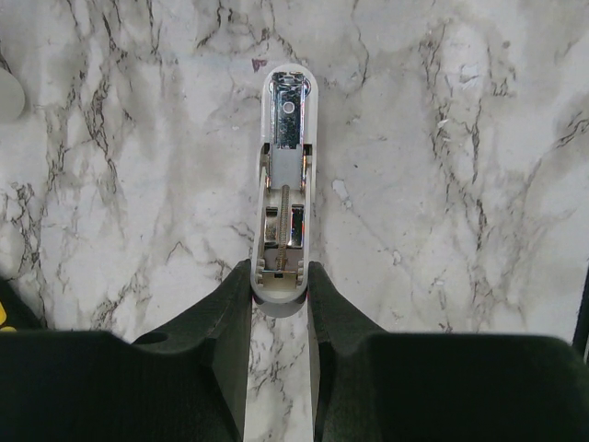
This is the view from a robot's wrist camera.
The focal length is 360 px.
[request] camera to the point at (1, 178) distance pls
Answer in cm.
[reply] Maybe 22.9 cm.
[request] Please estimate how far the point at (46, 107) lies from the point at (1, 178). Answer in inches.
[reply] Close to 2.2 in.
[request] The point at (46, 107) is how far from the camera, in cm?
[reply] Roughly 22.1 cm.
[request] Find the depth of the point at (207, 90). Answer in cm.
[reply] It's about 21.4 cm away.
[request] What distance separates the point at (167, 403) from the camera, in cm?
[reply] About 5.5 cm from the camera.
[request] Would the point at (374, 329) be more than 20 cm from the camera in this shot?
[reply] No.
